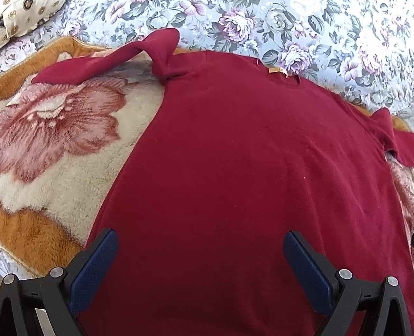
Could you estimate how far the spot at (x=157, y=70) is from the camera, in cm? Around 23.2 centimeters.
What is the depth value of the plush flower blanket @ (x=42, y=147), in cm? Around 16.2 centimeters.
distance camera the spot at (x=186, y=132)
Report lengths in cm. Around 19.1 centimeters.
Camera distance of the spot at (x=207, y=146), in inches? Around 7.2 inches.
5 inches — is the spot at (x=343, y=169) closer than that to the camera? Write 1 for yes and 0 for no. 0
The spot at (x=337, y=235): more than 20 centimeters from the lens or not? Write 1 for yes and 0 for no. 0
